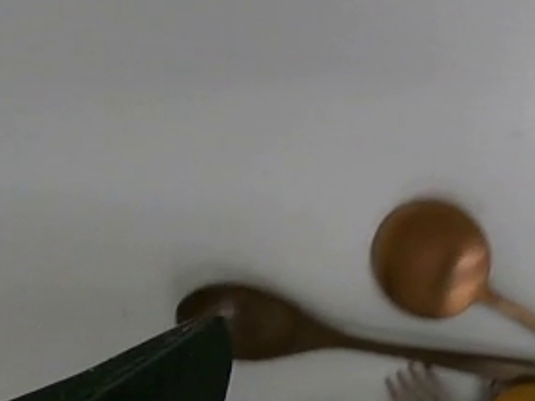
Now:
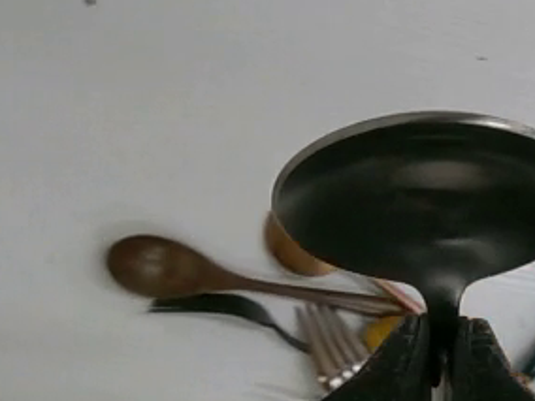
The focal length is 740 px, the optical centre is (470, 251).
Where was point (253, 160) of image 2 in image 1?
[348, 167]
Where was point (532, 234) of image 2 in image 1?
moved
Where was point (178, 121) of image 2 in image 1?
[249, 126]
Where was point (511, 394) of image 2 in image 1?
on the gripper
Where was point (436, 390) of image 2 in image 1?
on the gripper
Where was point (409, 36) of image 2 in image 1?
out of view
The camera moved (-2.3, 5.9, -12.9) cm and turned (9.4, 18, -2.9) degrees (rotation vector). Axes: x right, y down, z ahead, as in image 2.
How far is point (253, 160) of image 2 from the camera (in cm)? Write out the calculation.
Same point in image 1: (348, 167)
Lens distortion: small
Corrected for the turn = (348, 167) rotated by (-9.4, -18, 2.9) degrees = (90, 274)
Disparity in x = 90 - 253 = -163 px
Pixels from centre = 90 - 470 = -380 px
Depth = (focal length * move right - pixels from centre * move ahead) / disparity = (740 * (-2.3) - (-380) * (-12.9)) / (-163) = (-1702 - 4902) / (-163) = -6604 / (-163) = 40.5 cm
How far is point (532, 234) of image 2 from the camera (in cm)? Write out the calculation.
Same point in image 1: it moved, so can't triangulate
Depth by eye: about 13.1 cm
